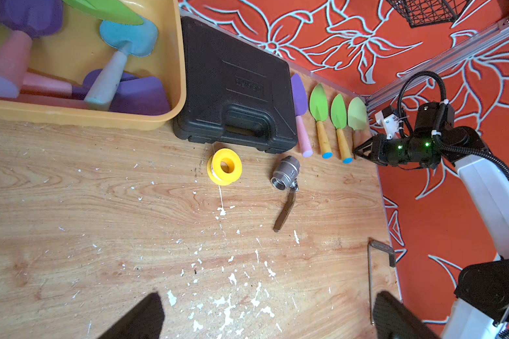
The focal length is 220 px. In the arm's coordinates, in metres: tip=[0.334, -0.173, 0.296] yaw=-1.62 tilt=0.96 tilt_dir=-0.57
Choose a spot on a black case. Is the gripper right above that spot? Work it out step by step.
Black case: pixel (238, 108)
Going straight down, the gripper lands at: (153, 272)
Gap right in the image ≈ 0.085 m
Gap up in the image ≈ 0.246 m
Image right, in the arm's axes = (cos(yaw), sin(yaw)) = (cos(-1.62), sin(-1.62)) = (-0.049, -0.999)
Image up, in the arm's axes = (-sin(yaw), cos(yaw)) = (0.999, -0.049)
Move = gap right * image right + gap up * image up = 0.085 * (-0.049, -0.999) + 0.246 * (0.999, -0.049) = (0.242, -0.097) m
New position = tip + move = (0.334, -0.173) + (0.242, -0.097) = (0.576, -0.270) m
Distance to move = sqrt(0.242^2 + (-0.097)^2) = 0.261 m
Lined up (within 0.02 m)? 0.261 >= 0.02, so no
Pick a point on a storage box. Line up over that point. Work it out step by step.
Storage box: pixel (66, 54)
Going straight down, the gripper lands at: (153, 272)
Gap right in the image ≈ -0.151 m
Gap up in the image ≈ 0.269 m
Image right, in the arm's axes = (cos(yaw), sin(yaw)) = (cos(-1.62), sin(-1.62)) = (-0.049, -0.999)
Image up, in the arm's axes = (-sin(yaw), cos(yaw)) = (0.999, -0.049)
Move = gap right * image right + gap up * image up = -0.151 * (-0.049, -0.999) + 0.269 * (0.999, -0.049) = (0.276, 0.138) m
New position = tip + move = (0.334, -0.173) + (0.276, 0.138) = (0.610, -0.035) m
Distance to move = sqrt(0.276^2 + 0.138^2) = 0.309 m
Lined up before the move (within 0.02 m)? 0.309 >= 0.02, so no
